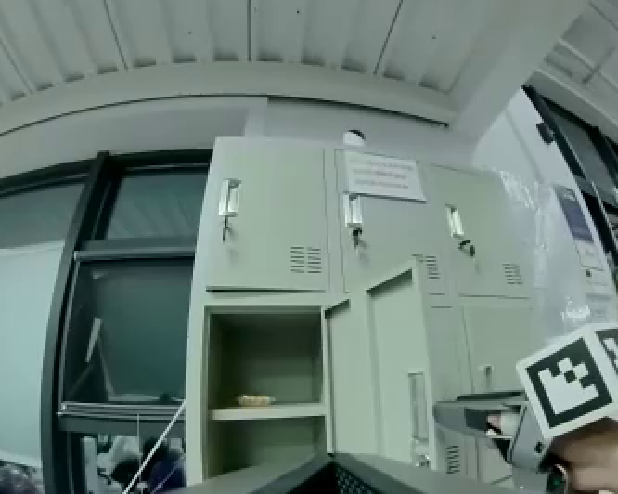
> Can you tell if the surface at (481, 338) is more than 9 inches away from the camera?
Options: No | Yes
Yes
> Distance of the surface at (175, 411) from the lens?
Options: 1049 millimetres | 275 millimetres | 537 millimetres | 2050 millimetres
1049 millimetres
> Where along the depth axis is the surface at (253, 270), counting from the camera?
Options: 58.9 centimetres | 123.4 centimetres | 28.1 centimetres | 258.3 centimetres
58.9 centimetres
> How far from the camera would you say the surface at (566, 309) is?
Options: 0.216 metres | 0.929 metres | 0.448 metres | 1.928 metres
0.929 metres
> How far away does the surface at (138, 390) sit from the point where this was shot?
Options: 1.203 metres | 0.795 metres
1.203 metres
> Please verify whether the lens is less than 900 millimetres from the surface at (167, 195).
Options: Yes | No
No
